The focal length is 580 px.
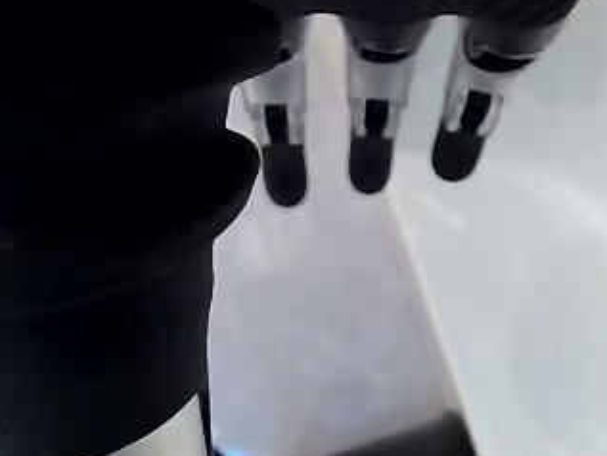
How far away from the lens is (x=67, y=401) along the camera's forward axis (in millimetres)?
66

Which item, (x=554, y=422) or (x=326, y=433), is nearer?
(x=554, y=422)

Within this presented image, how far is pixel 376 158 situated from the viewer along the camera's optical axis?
0.601 ft

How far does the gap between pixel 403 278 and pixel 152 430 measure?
1.486 ft

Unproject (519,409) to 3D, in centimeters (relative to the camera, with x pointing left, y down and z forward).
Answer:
(-15.1, 12.7, 38.0)

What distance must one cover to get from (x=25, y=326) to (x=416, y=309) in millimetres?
469

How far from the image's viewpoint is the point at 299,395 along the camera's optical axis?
51.9 centimetres

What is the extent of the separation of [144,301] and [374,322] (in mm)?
463

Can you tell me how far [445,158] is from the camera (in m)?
0.201

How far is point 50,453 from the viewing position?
2.70 inches

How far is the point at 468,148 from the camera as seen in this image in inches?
7.61

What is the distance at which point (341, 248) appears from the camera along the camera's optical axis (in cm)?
52.8

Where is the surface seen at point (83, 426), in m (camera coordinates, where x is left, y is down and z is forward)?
(0.024, 0.022, 0.068)

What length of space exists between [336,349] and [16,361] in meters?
0.470

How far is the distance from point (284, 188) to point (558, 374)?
28.3cm

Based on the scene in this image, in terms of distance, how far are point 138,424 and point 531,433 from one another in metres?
0.373

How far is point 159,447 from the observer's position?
7.6 cm

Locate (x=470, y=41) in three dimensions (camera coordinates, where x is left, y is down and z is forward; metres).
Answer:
(-0.040, -0.045, 0.136)

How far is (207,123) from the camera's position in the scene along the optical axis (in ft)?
0.209
